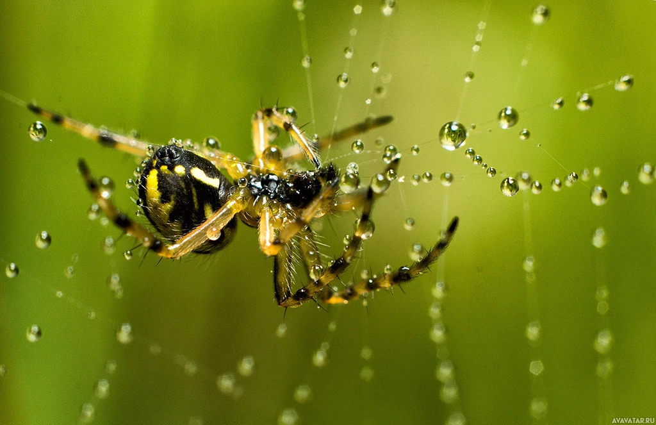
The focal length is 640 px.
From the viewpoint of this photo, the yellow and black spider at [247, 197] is 3 centimeters away.
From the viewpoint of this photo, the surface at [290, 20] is 4 centimeters away.
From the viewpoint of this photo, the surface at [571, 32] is 4 centimeters away.
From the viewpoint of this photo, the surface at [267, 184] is 3 centimeters away.
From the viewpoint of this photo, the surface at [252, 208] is 3 centimeters away.
